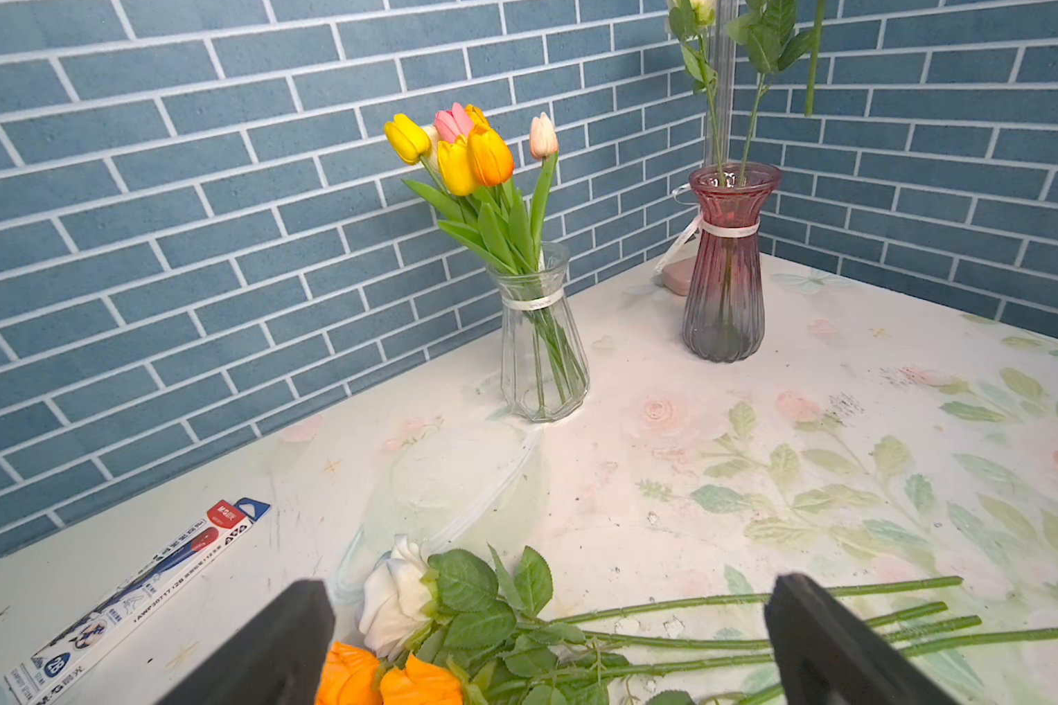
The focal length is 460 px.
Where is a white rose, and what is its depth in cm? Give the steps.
Location: (398, 599)
Opposite edges: (367, 578), (428, 622)
Span in pixels = √((428 − 367)² + (622 − 578)²) = 75 px
True span ≈ 5.2 cm
Distance from the camera = focal length × true span / span in pixels = 460 × 5.2 / 75 = 31.9 cm
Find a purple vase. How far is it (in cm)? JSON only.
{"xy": [726, 308], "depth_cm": 57.8}
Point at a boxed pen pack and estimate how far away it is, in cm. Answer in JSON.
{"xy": [47, 674], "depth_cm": 37.0}
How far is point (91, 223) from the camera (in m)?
0.46
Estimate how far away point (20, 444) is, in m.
0.48
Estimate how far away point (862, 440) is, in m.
0.47
